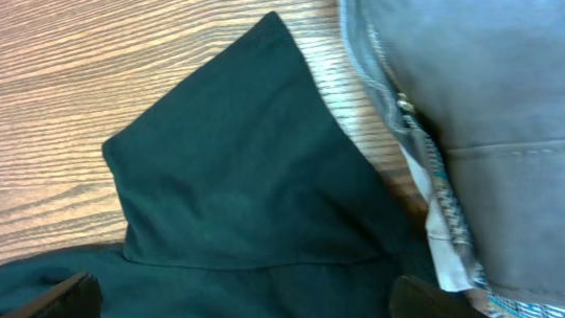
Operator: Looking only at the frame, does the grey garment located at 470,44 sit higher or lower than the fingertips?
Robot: higher
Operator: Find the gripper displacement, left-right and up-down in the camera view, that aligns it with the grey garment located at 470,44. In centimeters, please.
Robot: 6.0 cm right, then 6.4 cm up
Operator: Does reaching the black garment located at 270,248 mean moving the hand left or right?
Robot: right
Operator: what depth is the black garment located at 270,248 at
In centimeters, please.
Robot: 22.5 cm
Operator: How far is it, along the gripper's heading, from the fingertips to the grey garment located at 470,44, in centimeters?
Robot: 2.4 cm
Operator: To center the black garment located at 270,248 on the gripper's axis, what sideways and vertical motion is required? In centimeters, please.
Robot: 1.6 cm right, then 7.1 cm down
